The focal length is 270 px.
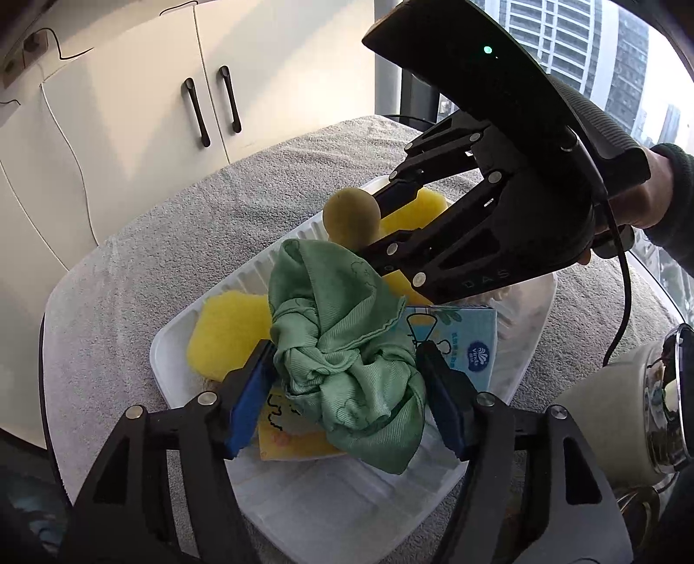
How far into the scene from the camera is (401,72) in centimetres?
50.1

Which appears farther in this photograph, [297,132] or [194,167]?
[297,132]

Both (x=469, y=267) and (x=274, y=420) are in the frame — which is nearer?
(x=469, y=267)

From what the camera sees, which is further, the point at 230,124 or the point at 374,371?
the point at 230,124

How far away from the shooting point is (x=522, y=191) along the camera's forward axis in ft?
0.271

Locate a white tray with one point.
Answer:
(182, 343)

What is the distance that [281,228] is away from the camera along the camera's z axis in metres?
0.259

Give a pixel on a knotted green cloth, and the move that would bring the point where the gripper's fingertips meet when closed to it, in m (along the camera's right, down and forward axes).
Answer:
(343,347), offset (0.000, -0.009, -0.034)

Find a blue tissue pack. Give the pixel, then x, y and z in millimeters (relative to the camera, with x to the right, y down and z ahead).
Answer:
(469,343), at (68, 36, 133)

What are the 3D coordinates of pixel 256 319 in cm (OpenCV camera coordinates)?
(-4.6, 2.2, 13.4)

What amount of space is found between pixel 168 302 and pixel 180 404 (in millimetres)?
117

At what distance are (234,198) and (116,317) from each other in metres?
0.196

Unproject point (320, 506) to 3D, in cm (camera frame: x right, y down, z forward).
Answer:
(-1.4, 13.3, 11.3)

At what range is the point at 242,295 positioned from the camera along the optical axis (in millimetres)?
142

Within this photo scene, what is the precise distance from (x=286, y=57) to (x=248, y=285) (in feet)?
1.433

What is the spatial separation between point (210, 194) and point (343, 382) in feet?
1.044

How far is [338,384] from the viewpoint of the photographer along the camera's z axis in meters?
0.090

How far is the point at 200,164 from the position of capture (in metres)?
0.392

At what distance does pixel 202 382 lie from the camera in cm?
15.0

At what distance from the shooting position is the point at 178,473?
11.7 centimetres
